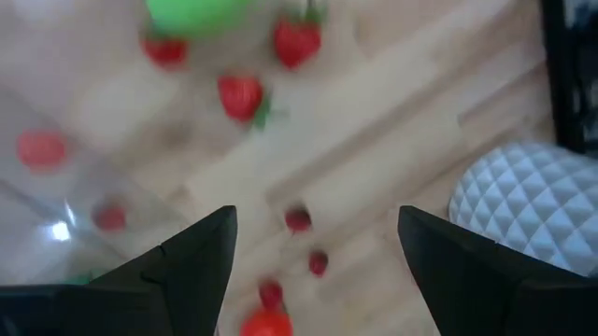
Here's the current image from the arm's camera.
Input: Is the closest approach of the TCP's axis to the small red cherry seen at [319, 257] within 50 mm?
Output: Nope
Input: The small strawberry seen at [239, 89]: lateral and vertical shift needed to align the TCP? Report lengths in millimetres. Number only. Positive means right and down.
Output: -49, -34
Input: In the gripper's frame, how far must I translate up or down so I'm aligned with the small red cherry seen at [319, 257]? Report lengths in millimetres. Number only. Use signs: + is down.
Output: 129
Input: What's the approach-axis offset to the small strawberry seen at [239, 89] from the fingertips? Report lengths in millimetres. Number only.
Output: 110
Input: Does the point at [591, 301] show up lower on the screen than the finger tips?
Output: Yep
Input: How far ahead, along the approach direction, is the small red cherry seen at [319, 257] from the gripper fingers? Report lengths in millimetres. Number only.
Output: 150
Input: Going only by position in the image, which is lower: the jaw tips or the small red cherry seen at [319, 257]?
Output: The small red cherry seen at [319, 257]
